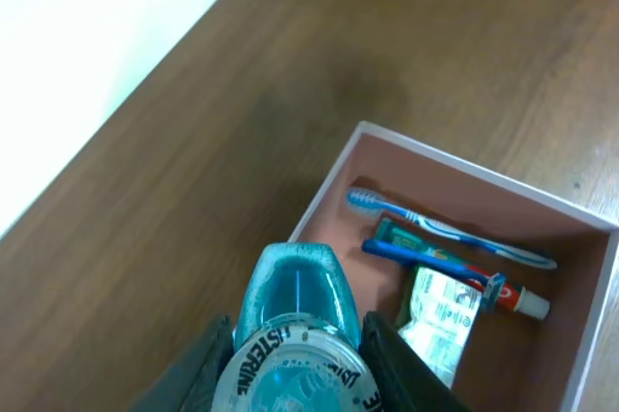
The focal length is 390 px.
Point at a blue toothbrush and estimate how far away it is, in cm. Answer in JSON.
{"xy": [366, 201], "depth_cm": 36.0}
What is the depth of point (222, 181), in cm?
41.2
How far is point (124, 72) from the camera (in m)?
0.462
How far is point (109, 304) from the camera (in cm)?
37.2
